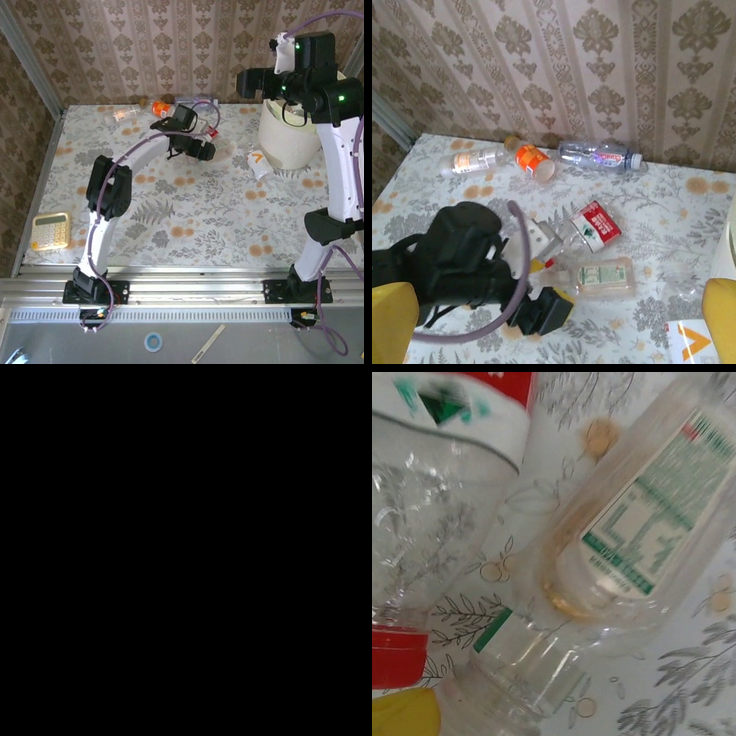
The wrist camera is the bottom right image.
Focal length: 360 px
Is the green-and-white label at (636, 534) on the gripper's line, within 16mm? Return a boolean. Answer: False
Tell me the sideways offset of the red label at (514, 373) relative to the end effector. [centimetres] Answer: 3.4cm left
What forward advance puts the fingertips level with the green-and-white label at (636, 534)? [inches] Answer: ~1.8in
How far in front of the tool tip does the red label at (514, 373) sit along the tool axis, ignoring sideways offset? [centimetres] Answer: ~9.6cm
